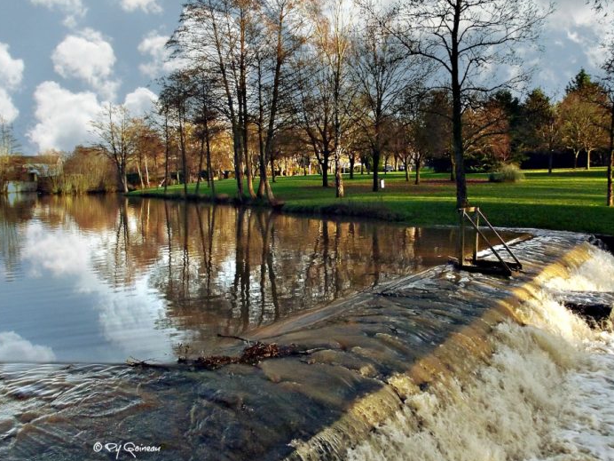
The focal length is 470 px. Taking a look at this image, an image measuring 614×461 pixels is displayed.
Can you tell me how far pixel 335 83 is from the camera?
1409 inches

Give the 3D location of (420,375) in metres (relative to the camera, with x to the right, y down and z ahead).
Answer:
(1.33, 1.70, 5.56)

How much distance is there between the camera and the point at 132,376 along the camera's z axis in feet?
17.6

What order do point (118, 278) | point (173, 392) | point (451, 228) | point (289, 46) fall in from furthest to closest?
point (289, 46), point (451, 228), point (118, 278), point (173, 392)

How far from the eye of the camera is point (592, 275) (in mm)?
12666

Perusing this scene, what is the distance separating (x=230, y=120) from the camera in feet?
123

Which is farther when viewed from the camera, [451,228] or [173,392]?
[451,228]

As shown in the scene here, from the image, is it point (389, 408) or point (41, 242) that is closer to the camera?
point (389, 408)

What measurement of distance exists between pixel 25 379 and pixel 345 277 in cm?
764

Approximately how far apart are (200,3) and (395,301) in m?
32.4

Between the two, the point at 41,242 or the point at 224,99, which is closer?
the point at 41,242

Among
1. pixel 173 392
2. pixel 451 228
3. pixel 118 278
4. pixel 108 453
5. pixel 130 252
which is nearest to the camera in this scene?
pixel 108 453

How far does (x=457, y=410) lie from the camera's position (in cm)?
542

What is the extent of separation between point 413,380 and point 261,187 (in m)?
33.7

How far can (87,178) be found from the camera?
239 feet

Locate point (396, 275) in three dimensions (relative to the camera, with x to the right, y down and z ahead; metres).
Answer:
(2.23, 1.13, 11.87)

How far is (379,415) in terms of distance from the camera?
471cm

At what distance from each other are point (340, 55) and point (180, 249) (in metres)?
23.8

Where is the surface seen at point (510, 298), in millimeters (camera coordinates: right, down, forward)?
(3824, 1283, 8882)

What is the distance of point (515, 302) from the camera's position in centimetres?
880

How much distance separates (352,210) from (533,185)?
62.0 ft

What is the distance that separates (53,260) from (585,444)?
1498 centimetres

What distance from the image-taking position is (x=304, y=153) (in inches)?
1969
